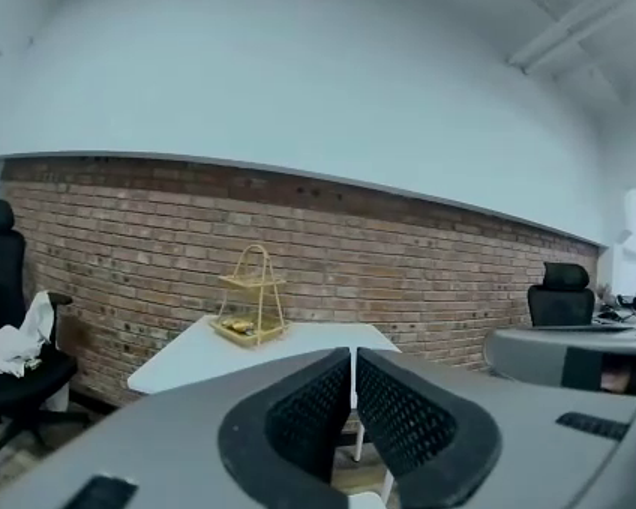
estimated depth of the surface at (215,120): 87 centimetres
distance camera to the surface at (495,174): 103 centimetres
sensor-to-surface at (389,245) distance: 110 centimetres
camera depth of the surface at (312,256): 107 centimetres
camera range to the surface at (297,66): 89 centimetres
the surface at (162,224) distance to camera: 99 centimetres
